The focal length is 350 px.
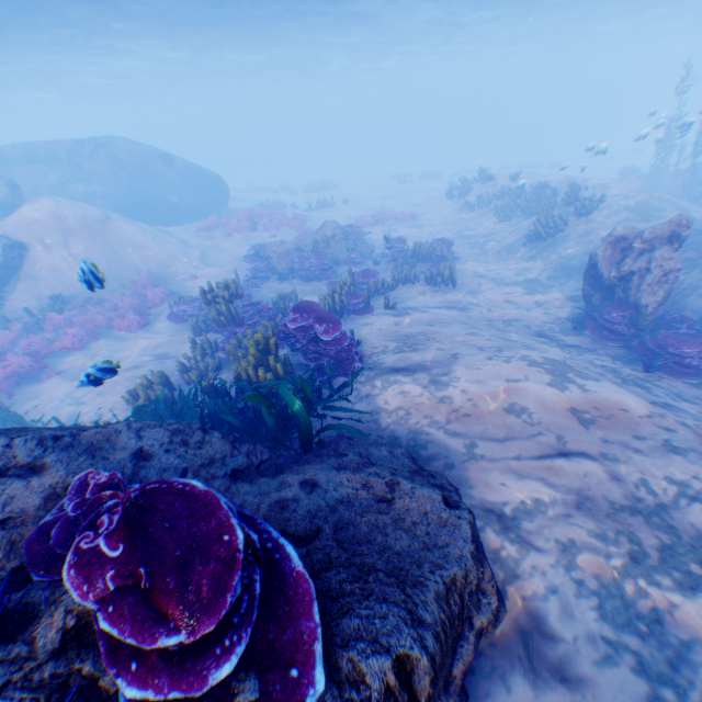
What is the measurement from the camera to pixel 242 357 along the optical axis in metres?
8.21

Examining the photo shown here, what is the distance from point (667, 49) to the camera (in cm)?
6706

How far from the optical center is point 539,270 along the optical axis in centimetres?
1378

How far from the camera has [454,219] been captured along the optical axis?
71.7 feet

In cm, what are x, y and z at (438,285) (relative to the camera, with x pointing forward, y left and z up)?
(1339, -333, 249)

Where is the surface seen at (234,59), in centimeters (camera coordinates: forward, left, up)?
(3631, 1209, 3013)

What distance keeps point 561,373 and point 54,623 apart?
6.97 m

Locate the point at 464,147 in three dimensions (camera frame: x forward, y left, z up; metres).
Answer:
(75.56, -24.44, 43.80)

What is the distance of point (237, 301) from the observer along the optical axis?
42.6 ft

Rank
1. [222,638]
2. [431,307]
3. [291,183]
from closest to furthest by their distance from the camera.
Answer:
[222,638]
[431,307]
[291,183]

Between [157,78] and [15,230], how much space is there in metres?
39.0

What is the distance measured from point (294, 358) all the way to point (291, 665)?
6.99m

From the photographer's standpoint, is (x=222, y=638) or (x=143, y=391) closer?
(x=222, y=638)

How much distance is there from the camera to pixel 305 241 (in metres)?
16.4

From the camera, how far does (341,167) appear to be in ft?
206

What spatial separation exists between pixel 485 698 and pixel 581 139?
8461cm

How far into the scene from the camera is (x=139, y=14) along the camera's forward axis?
859 inches

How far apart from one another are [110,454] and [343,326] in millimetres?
7391

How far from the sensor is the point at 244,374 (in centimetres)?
682

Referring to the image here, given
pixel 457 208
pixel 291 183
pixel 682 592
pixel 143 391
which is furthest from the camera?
pixel 291 183

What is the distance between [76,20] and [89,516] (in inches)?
1275

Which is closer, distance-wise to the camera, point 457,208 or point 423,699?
point 423,699
